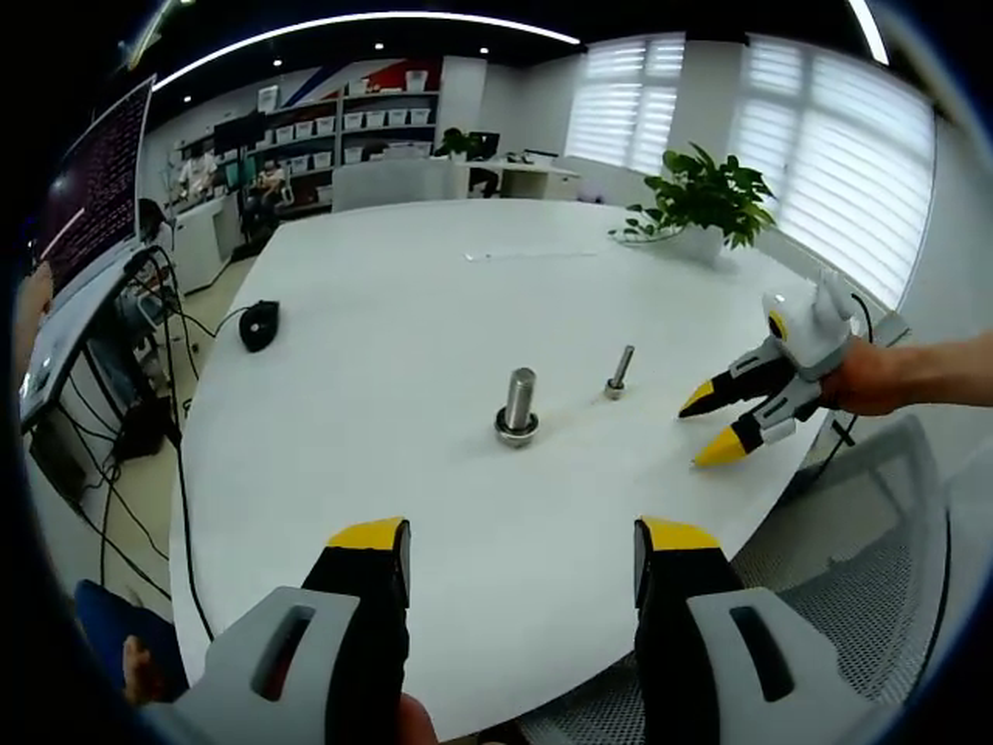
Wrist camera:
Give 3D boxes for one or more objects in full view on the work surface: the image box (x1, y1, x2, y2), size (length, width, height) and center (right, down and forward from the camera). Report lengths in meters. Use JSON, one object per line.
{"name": "large metal bolt", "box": [495, 368, 538, 449], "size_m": [0.034, 0.023, 0.062], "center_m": [0.020, 0.031, 0.261]}

